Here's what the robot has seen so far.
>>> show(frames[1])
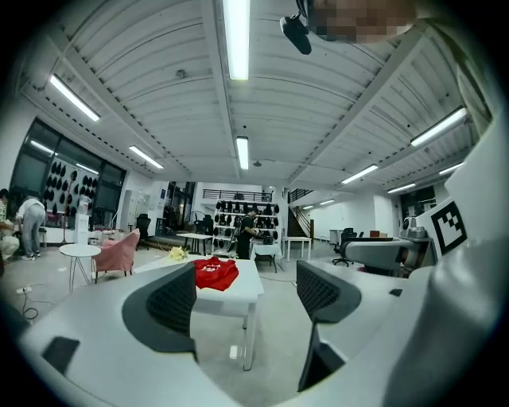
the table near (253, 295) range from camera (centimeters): 52
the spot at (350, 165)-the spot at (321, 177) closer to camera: spot at (350, 165)
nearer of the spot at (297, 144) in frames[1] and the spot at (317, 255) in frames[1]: spot at (297, 144) in frames[1]
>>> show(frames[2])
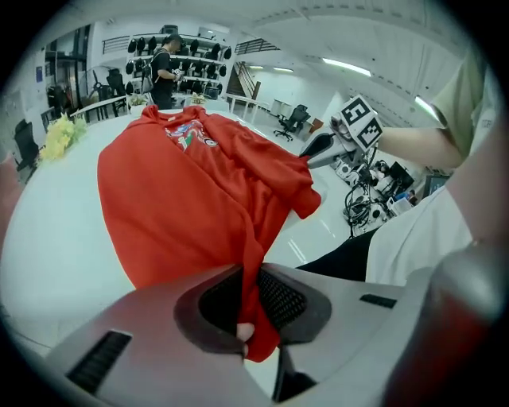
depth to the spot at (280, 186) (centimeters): 19
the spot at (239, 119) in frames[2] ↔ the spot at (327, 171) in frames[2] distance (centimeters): 311
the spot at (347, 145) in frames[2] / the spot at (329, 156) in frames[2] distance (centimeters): 5
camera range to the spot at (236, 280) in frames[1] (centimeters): 68
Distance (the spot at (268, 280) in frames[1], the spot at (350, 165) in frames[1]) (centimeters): 380
